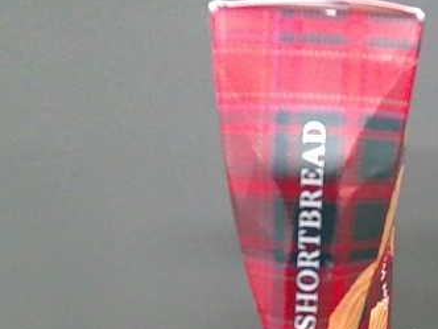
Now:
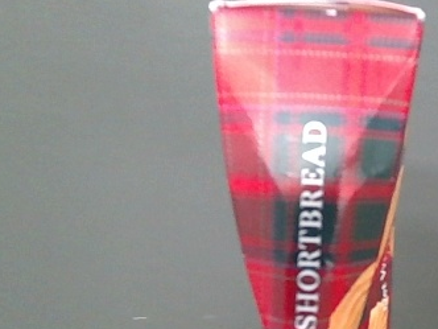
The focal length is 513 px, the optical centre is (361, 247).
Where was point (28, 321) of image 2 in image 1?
[143, 270]
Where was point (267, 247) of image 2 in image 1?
moved
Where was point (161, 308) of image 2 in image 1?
hidden
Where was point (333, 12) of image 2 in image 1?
moved
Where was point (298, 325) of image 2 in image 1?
moved
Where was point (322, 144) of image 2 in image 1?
moved
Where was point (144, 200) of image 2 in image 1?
hidden
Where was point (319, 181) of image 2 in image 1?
moved
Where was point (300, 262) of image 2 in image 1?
moved
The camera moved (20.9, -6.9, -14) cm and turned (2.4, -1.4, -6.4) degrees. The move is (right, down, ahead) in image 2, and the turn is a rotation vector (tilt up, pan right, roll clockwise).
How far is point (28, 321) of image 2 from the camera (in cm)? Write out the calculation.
Same point in image 1: (143, 270)
Lens distortion: small
With the camera's turn undone = (143, 270) rotated by (-2.4, 1.4, 6.4) degrees = (155, 268)
Parallax in x = 155 - 28 = 127 px
Pixels from centre = 155 - 361 = -206 px
Depth = (focal length · move right - pixels from centre · move ahead) / parallax = (513 · 20.9 - (-206) · (-14)) / 127 = (10721.7 - 2884) / 127 = 7837.7 / 127 = 61.7 cm
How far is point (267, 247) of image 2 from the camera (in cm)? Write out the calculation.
Same point in image 1: it moved, so can't triangulate
Estimated depth ≈ 9.2 cm
